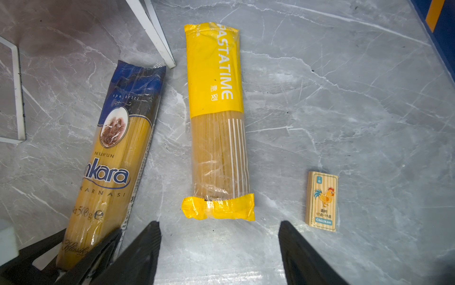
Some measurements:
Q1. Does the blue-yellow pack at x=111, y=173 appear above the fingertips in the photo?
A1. Yes.

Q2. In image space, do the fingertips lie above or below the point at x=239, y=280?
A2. The fingertips appear above the point at x=239, y=280 in the picture.

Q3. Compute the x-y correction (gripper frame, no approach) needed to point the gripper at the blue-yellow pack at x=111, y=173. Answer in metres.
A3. Move the gripper 0.141 metres to the left and 0.043 metres down.

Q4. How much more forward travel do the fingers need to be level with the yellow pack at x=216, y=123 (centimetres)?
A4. About 12.9 centimetres.

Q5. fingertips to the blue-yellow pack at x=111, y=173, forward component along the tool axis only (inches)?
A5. 4.1 inches more.

